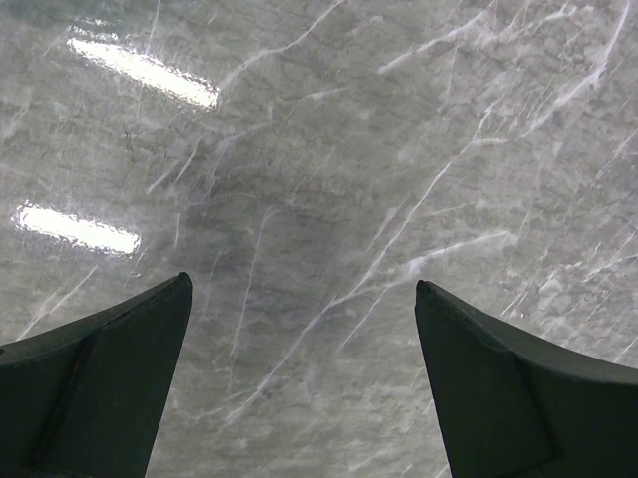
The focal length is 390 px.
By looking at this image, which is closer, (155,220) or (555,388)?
(555,388)

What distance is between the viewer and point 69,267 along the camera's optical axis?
0.208m

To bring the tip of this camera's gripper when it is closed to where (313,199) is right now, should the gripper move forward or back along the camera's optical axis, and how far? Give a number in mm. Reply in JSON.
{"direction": "forward", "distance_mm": 91}

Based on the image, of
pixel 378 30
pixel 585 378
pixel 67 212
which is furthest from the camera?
pixel 378 30

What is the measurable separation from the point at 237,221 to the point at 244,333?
0.073 meters

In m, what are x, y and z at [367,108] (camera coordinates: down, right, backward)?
(-0.081, 0.030, -0.236)

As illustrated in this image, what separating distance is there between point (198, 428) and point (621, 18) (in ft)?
1.346

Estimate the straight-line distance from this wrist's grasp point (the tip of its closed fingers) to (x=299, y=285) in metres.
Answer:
0.104

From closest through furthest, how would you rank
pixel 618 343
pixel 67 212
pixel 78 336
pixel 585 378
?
pixel 585 378 < pixel 78 336 < pixel 67 212 < pixel 618 343

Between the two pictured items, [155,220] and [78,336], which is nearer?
[78,336]

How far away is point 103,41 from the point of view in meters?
0.186

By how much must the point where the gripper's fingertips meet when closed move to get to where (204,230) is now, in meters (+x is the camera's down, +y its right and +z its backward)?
(-0.024, -0.059, -0.075)

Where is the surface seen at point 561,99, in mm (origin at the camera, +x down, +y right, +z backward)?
(-103, 176, -279)

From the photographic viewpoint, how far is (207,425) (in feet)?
0.849

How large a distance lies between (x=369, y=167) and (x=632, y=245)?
271mm

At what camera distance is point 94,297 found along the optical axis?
0.708ft

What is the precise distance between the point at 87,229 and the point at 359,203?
0.514ft

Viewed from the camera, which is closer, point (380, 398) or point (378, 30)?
point (378, 30)

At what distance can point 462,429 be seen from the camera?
0.332ft

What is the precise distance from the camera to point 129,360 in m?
0.102

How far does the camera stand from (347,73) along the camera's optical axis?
22.6 centimetres

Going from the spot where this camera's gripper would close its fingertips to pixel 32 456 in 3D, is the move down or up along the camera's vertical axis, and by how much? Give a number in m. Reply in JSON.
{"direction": "down", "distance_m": 0.022}

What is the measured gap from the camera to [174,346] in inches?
5.29

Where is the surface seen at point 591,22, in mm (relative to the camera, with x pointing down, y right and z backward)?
(-153, 191, -269)

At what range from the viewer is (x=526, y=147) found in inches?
11.02

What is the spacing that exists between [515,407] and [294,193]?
0.180m

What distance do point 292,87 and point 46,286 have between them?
0.172 m
